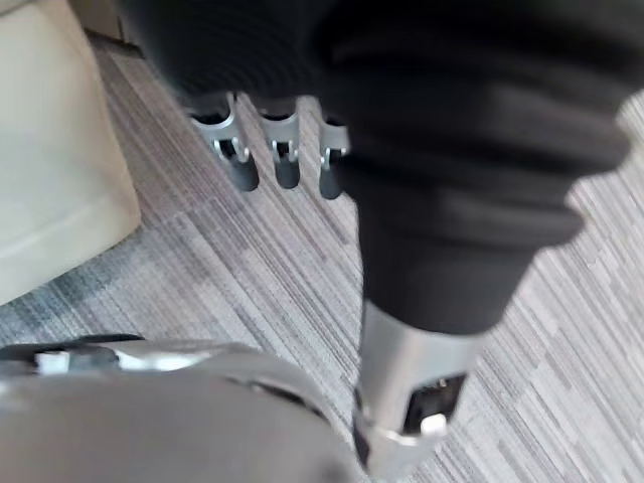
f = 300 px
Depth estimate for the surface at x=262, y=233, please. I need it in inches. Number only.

22.6

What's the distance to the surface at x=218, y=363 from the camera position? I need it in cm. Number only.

20.4

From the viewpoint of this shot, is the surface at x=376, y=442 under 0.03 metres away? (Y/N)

N

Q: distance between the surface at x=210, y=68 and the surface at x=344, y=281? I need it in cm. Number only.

55.6

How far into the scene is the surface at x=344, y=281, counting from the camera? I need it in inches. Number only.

24.1

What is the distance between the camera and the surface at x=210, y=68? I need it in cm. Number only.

6.8

